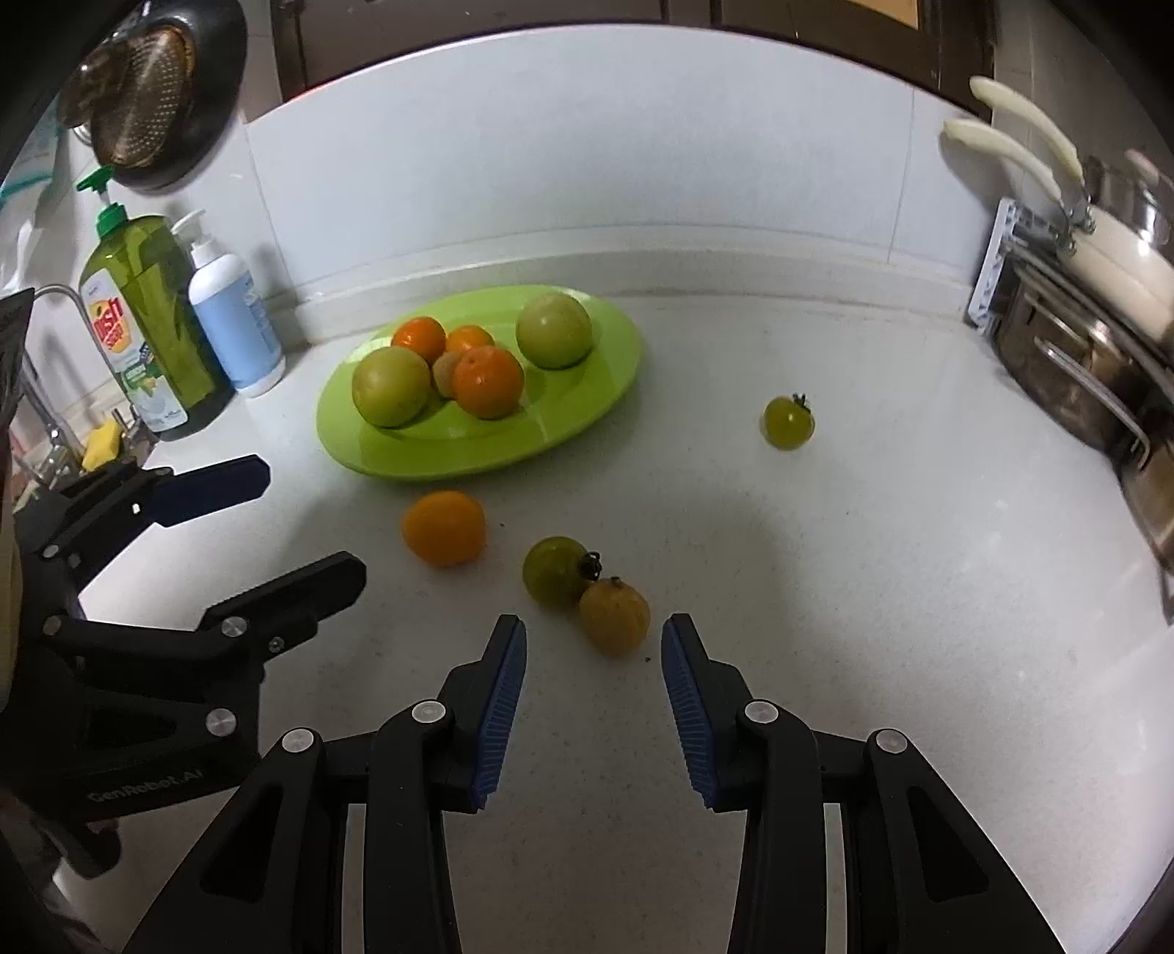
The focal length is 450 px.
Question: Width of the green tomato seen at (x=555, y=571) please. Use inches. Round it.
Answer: 1 inch.

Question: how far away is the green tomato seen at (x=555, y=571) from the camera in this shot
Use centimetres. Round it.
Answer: 17 centimetres.

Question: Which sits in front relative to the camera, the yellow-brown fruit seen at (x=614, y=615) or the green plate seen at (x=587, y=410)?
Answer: The yellow-brown fruit.

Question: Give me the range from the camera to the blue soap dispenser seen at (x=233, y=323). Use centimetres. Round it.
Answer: 26 centimetres.

